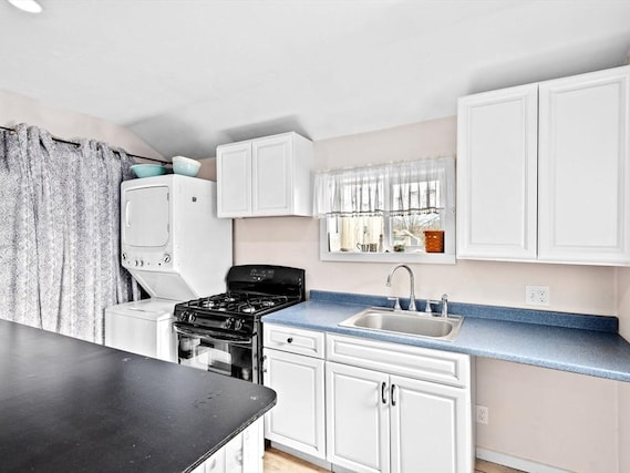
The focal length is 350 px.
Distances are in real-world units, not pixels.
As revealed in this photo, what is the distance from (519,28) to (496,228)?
38.7 inches

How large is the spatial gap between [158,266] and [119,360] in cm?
175

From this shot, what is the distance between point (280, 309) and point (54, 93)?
2266 mm

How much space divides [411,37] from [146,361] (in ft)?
6.33

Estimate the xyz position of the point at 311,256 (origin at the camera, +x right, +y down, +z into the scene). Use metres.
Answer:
(-0.03, 0.16, 2.83)

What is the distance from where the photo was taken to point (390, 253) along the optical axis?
2.47 m

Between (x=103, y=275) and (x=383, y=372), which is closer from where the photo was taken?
(x=383, y=372)

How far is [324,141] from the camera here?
9.05 ft

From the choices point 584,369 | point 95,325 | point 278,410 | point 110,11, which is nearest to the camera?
point 584,369

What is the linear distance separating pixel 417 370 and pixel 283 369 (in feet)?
2.77

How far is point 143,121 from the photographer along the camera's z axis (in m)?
3.04

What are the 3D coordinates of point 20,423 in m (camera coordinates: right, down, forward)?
(-0.63, 0.40, 0.75)

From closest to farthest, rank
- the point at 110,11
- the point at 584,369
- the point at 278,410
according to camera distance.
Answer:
the point at 584,369
the point at 110,11
the point at 278,410

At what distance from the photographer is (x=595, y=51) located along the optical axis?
1697mm

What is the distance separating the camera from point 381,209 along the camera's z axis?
8.01 ft

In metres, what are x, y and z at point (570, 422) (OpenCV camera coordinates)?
(1.45, 1.05, 1.95)

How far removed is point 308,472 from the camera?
210cm

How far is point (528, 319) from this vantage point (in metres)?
2.04

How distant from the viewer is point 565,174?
1673 millimetres

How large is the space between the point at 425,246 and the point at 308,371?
1.11m

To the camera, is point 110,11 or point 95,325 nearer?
point 110,11

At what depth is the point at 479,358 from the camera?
7.18ft

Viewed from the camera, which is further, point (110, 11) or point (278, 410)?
point (278, 410)
